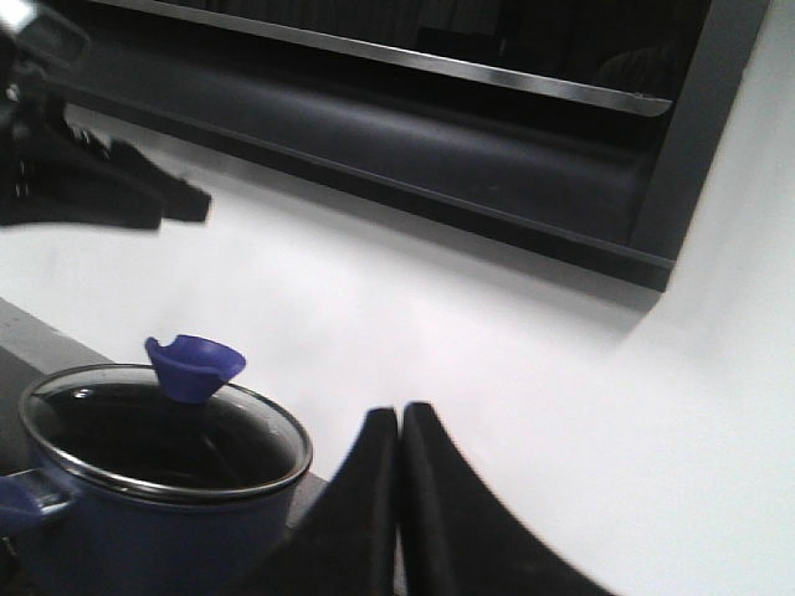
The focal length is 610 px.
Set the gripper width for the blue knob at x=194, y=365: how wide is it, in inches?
Maybe 2.0 in.
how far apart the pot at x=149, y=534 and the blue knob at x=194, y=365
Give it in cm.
They're about 10.7 cm apart.
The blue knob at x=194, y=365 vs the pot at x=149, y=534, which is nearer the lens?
Should be the pot.
